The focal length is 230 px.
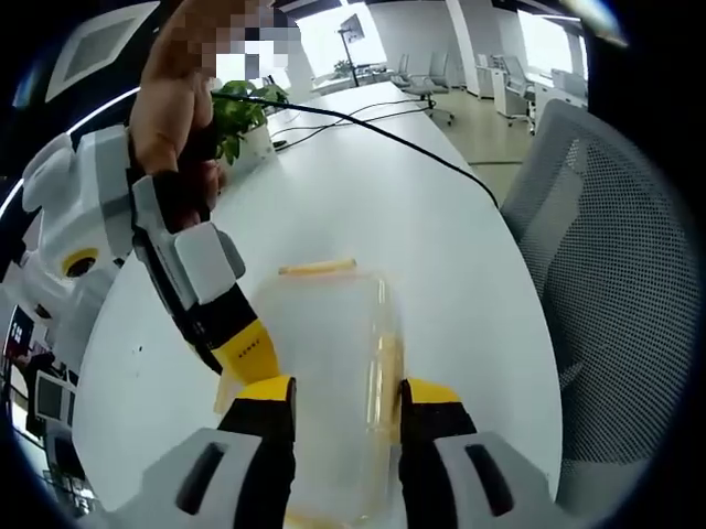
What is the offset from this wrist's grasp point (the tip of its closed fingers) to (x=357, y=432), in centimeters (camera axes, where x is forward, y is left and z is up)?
(3.0, -0.9, -7.7)

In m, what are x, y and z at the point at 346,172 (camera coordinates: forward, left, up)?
(0.408, 0.005, 0.187)

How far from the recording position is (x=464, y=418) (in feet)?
0.21

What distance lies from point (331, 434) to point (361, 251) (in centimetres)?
19.8

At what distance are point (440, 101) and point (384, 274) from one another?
14.149ft

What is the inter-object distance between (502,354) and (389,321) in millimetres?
109

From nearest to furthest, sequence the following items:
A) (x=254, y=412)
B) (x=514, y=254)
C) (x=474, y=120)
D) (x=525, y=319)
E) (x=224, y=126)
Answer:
(x=254, y=412) < (x=525, y=319) < (x=514, y=254) < (x=224, y=126) < (x=474, y=120)

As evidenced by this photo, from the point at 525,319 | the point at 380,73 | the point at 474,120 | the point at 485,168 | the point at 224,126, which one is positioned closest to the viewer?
the point at 525,319

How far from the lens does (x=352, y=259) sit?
0.27 metres

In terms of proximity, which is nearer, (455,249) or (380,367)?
(380,367)

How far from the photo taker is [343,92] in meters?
1.25

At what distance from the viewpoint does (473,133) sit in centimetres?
201.4

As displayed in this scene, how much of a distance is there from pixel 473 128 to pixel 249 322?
3.07 m

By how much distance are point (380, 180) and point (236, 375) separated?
35.1cm

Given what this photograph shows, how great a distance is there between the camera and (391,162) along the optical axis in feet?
1.28

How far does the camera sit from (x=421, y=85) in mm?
1765

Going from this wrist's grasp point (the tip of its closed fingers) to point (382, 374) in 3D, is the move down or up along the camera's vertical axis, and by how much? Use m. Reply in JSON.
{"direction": "down", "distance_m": 0.033}

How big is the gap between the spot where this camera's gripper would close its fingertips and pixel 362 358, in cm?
7.6

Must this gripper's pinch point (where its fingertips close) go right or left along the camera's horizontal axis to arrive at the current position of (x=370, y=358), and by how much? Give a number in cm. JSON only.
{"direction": "right", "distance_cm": 2.1}

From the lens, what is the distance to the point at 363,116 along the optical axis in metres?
0.65

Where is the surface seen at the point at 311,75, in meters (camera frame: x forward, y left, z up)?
(3.595, 0.802, 4.200)

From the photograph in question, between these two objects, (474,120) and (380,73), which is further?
(474,120)

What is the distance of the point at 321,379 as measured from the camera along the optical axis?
19.2 cm

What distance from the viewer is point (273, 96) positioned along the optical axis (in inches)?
20.19

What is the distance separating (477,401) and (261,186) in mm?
550

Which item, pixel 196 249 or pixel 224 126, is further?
pixel 224 126

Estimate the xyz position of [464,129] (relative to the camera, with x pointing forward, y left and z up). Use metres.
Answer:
(2.131, -1.368, 1.696)
